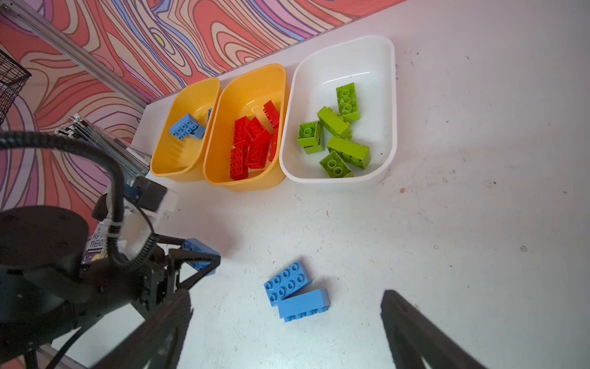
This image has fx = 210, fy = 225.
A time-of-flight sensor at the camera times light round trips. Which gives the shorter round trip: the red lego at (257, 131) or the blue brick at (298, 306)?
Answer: The blue brick.
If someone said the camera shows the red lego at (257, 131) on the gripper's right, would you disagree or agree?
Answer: Disagree.
